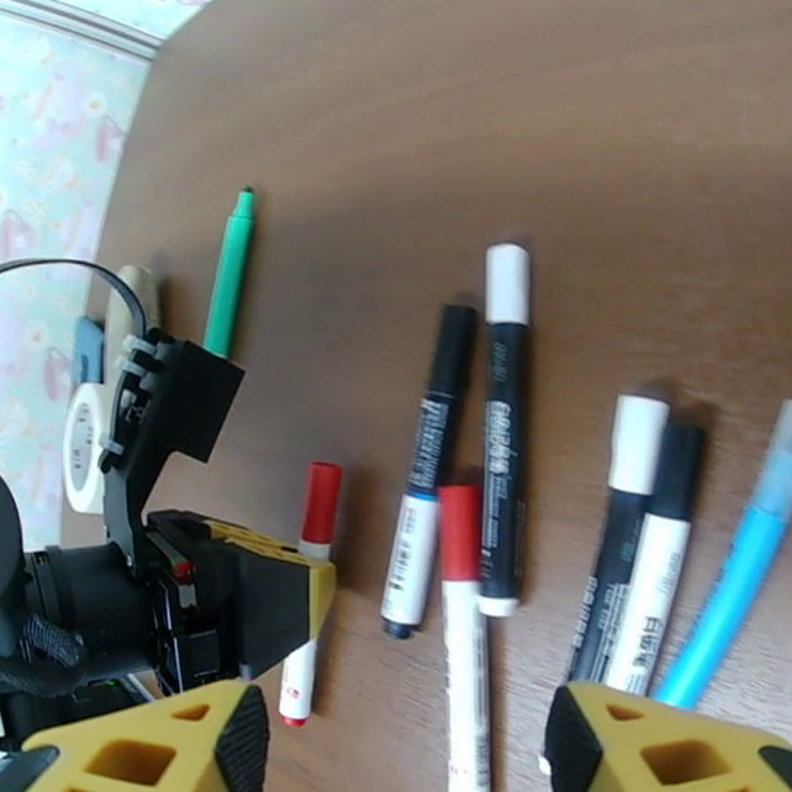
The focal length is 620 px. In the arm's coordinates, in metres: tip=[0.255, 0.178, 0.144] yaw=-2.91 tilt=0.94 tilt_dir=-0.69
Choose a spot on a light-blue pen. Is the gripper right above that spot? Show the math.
Light-blue pen: at (744, 575)
Going straight down, the gripper lands at: (673, 604)
Error right in the image ~ 0.026 m
Error up in the image ~ 0.008 m
Image right, in the arm's axes = (cos(yaw), sin(yaw)) = (cos(-2.91), sin(-2.91)) = (-0.973, -0.230)
Image up, in the arm's axes = (-sin(yaw), cos(yaw)) = (0.230, -0.973)
Move = error right * image right + error up * image up = 0.026 * (-0.973, -0.230) + 0.008 * (0.230, -0.973) = (-0.023, -0.014) m
Target = tip + move = (0.255, 0.178) + (-0.023, -0.014) = (0.232, 0.164) m
Length of the move = sqrt((-0.023)**2 + (-0.014)**2) = 0.027 m
Lined up (within 0.02 m)? 0.027 >= 0.02, so no
